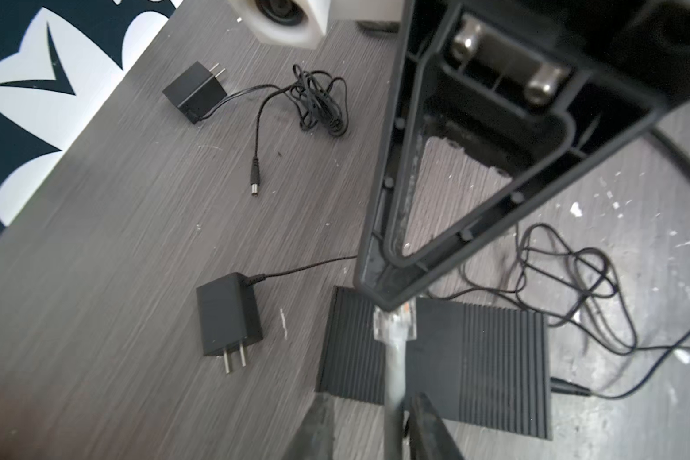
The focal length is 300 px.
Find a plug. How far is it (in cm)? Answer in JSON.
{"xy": [195, 92], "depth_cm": 30.5}
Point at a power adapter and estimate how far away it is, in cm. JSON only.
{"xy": [230, 322], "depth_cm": 21.6}
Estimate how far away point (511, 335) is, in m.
0.18
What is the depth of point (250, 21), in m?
0.12
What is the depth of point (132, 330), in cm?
25.5
